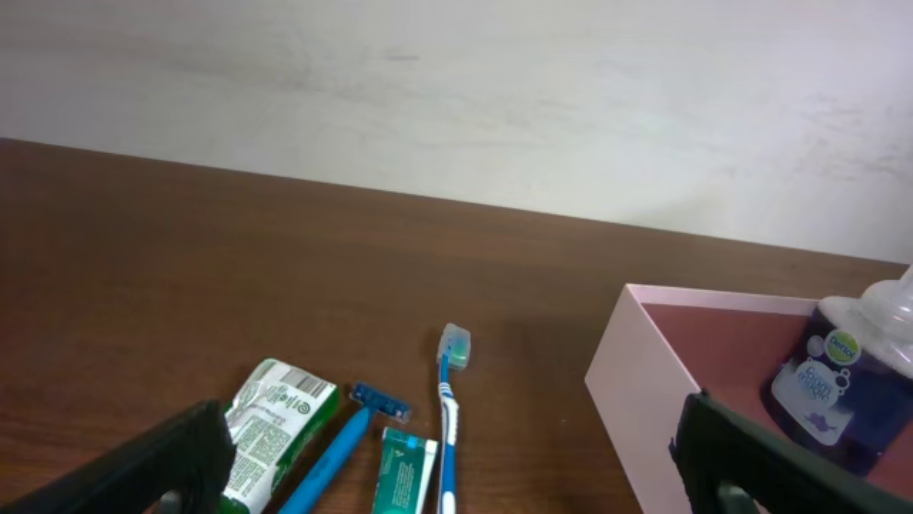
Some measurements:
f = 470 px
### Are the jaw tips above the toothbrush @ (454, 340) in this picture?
No

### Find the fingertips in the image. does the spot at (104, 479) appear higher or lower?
Lower

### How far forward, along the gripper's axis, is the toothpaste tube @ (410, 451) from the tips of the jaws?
12.3 centimetres

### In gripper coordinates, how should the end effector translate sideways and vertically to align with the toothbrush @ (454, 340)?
Left: 0.3 centimetres, down: 14.4 centimetres

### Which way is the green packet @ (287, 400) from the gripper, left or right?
Left

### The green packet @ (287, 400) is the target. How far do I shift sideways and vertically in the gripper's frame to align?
Left: 9.6 centimetres, down: 11.6 centimetres

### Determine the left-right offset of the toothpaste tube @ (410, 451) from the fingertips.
Left: 2.8 centimetres

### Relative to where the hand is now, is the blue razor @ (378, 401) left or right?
Left

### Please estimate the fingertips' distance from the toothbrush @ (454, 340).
26.6 centimetres

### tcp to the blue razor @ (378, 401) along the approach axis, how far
15.7 centimetres

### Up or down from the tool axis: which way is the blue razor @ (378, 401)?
Down

